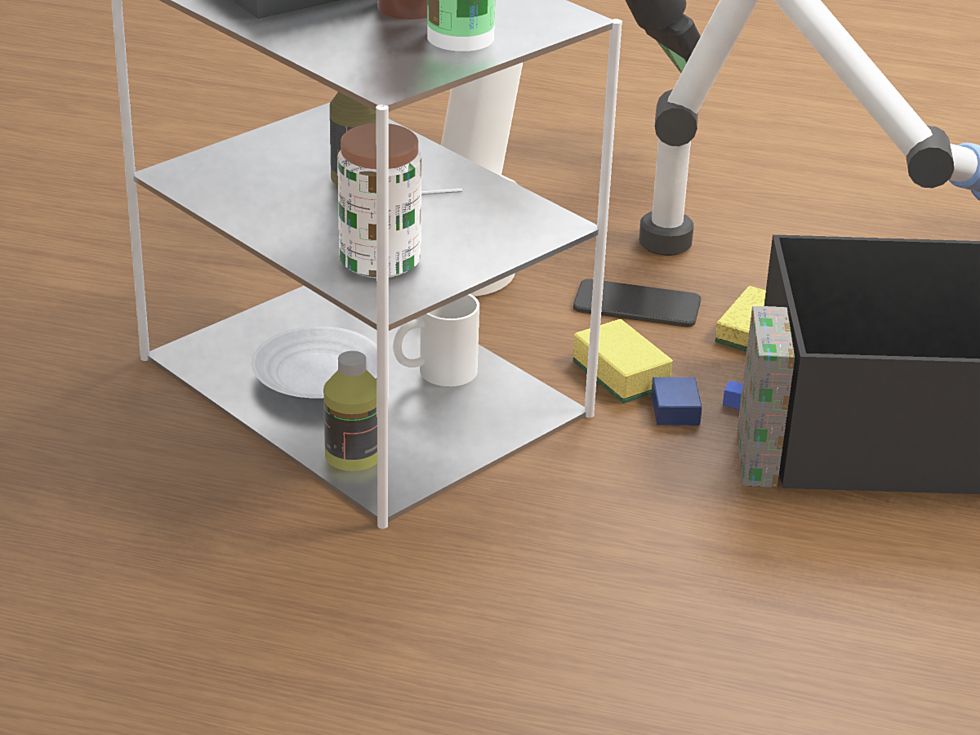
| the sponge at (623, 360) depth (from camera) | 223 centimetres |
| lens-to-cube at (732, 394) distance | 222 centimetres |
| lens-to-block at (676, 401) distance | 219 centimetres |
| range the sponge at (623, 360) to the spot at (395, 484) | 33 centimetres |
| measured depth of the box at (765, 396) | 204 centimetres |
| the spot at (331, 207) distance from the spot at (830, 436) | 59 centimetres |
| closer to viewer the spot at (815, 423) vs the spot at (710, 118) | the spot at (815, 423) |
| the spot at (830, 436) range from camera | 206 centimetres |
